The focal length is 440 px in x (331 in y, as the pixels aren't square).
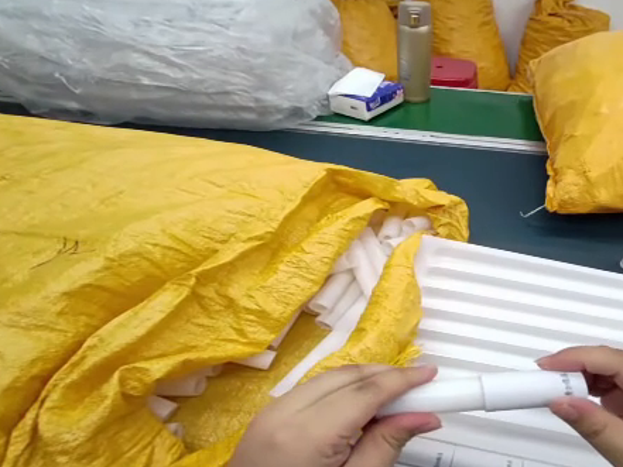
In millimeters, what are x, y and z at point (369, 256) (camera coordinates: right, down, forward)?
(62, 33, 471)

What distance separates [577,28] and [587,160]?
1.789 metres

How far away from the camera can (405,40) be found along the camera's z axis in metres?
0.775

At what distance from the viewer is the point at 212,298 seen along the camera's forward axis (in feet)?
1.391

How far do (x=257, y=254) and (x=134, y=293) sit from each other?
4.24 inches

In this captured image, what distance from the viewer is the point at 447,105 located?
35.87 inches

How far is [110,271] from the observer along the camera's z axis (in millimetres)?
436

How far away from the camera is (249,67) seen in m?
0.701

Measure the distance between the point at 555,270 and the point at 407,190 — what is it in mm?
196

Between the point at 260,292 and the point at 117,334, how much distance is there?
0.354 ft

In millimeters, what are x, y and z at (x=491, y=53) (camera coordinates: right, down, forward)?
(829, -1128, 1954)

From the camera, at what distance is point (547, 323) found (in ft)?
1.309

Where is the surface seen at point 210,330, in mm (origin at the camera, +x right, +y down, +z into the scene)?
(-80, 110, 420)

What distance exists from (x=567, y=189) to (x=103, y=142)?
563 mm

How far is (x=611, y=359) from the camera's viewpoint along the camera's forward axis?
0.600ft

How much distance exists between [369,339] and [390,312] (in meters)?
0.037

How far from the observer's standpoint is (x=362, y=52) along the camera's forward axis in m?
1.868

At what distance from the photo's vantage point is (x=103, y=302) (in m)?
0.435
